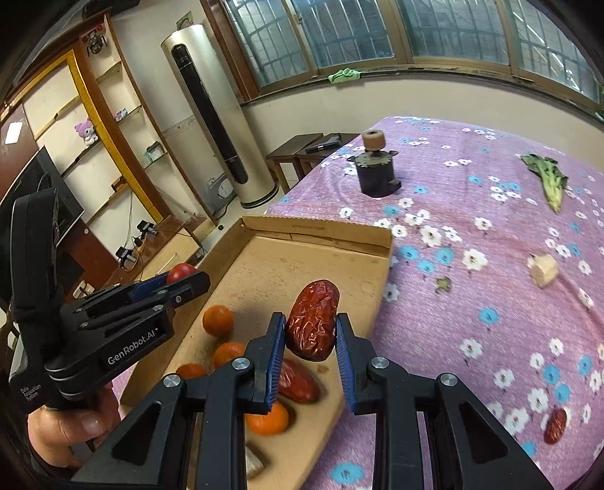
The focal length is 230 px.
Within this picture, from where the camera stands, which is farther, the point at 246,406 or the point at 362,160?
the point at 362,160

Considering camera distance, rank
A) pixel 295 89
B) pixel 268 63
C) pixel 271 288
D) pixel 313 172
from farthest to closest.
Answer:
pixel 268 63, pixel 295 89, pixel 313 172, pixel 271 288

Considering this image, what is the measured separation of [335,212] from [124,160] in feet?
5.994

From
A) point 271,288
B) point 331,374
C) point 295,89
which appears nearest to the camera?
point 331,374

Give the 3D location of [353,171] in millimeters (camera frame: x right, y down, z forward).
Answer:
(81, -158, 391)

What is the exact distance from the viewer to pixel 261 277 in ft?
0.894

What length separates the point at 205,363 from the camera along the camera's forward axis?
8.29 inches

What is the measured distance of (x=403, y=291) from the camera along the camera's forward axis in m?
0.214

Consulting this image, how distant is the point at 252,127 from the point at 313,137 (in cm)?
75.7

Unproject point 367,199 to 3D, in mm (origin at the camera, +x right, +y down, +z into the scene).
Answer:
(82, -84, 309)

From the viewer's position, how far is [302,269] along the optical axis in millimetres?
264

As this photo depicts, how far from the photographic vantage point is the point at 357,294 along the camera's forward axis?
0.738 feet

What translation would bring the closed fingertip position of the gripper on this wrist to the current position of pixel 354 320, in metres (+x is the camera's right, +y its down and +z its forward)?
(0.042, 0.020, 0.078)

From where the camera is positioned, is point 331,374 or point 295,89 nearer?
point 331,374

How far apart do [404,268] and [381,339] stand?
3.27 inches

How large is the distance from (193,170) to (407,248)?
2030 mm

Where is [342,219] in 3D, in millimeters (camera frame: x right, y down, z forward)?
(45, -53, 300)

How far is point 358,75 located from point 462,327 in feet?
4.429

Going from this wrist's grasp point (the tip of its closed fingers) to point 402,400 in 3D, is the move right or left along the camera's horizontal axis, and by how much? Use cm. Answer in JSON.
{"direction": "right", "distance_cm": 2.7}

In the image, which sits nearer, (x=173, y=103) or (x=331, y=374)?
(x=331, y=374)

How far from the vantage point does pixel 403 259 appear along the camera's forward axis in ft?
0.784

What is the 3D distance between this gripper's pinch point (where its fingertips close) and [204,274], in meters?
0.098

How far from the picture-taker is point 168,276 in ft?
0.551

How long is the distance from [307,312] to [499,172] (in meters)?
0.411

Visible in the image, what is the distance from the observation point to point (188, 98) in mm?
1276

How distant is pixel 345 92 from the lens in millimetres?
1126

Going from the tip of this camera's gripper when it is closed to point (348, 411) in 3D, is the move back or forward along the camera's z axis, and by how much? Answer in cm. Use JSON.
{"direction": "forward", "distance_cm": 2.6}
